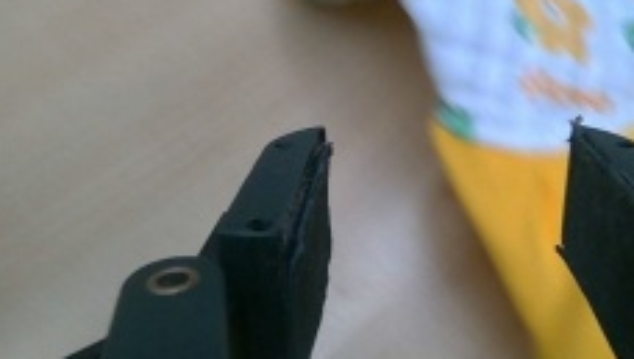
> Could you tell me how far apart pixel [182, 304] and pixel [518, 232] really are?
11.7 cm
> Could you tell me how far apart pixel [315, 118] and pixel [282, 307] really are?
12.4 cm
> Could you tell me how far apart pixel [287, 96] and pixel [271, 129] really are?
1.3 cm
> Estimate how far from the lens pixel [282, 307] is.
7.5 cm
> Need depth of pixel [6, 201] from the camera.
18.7 cm
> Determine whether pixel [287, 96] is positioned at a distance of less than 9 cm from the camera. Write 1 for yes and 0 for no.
0
